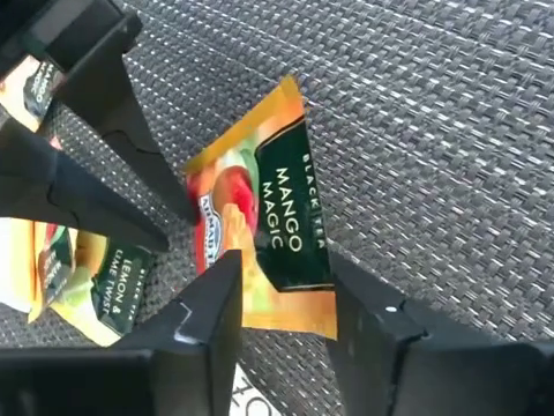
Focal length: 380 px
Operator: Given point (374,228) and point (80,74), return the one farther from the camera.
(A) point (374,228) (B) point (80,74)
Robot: A
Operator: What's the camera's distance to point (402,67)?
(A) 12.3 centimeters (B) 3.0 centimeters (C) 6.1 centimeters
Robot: A
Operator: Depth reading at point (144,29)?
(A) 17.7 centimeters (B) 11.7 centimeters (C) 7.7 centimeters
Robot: A
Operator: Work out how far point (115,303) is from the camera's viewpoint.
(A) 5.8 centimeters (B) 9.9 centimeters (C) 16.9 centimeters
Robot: C
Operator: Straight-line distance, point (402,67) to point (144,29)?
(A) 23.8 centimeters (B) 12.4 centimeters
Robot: B
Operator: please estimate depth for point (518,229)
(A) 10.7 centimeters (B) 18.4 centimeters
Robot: A
